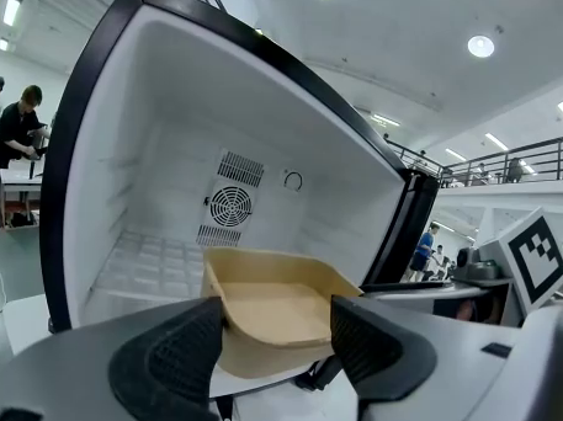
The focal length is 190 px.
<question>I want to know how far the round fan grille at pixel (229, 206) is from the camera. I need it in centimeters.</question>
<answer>34.5 cm</answer>
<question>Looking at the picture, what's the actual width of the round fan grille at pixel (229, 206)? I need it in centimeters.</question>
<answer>8.0 cm</answer>
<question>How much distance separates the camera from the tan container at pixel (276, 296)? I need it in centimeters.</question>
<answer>15.1 cm</answer>
